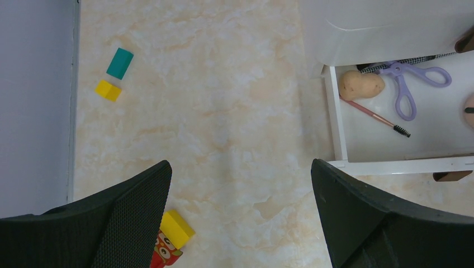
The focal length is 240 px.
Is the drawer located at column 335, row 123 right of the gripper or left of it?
right
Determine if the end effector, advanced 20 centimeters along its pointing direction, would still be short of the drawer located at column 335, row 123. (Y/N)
N
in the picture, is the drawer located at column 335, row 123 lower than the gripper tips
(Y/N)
N
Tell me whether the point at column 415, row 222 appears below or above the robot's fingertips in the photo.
below
